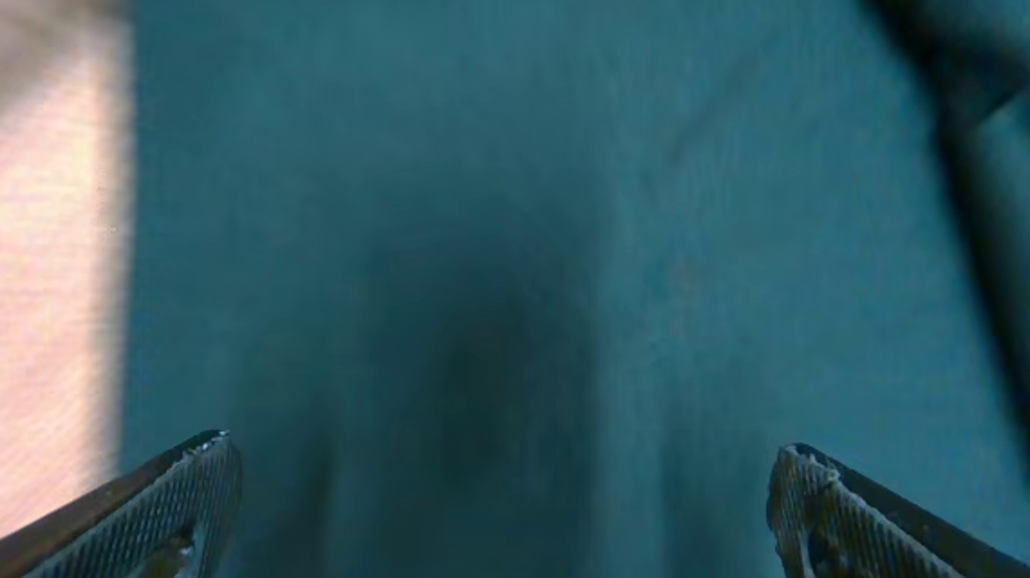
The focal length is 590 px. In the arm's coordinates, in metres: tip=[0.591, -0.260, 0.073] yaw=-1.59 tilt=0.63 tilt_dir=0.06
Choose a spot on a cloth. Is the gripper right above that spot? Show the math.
Cloth: pixel (555, 262)
Spot straight below the gripper: (519, 417)
Error right in the image ≈ 0.011 m
Error up in the image ≈ 0.047 m
Image right, in the arm's axes = (cos(yaw), sin(yaw)) = (cos(-1.59), sin(-1.59)) = (-0.019, -1.000)
Image up, in the arm's axes = (-sin(yaw), cos(yaw)) = (1.000, -0.019)
Move = error right × image right + error up × image up = 0.011 × (-0.019, -1.000) + 0.047 × (1.000, -0.019) = (0.047, -0.012) m
Target = tip + move = (0.591, -0.260) + (0.047, -0.012) = (0.638, -0.272) m
Distance to move = √(0.047² + (-0.012)²) = 0.049 m
Lined up (within 0.02 m)? 0.049 ≥ 0.02, so no
